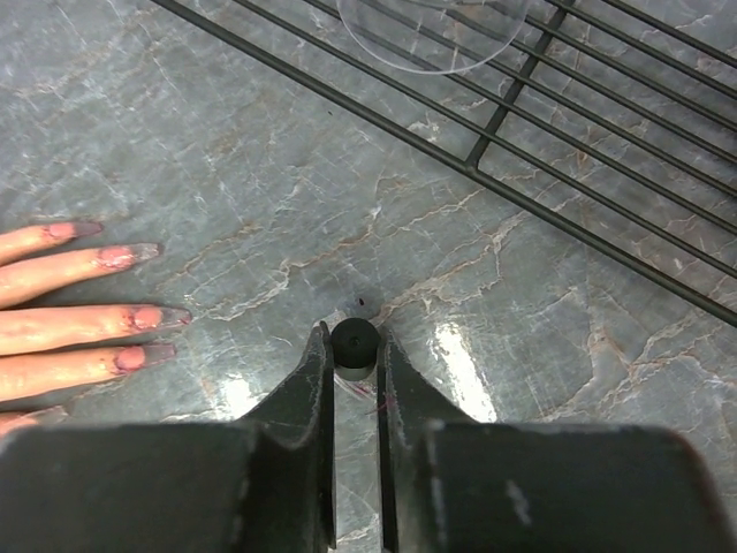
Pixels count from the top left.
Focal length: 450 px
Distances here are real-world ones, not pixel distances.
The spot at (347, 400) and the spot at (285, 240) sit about three inches from each other.
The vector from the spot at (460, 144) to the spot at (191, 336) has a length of six inches.
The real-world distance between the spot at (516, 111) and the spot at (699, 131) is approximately three inches.
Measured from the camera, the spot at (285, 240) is eight inches away.
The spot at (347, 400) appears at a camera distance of eight inches.
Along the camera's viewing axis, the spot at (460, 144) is eight inches out.
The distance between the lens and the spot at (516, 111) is seven inches.
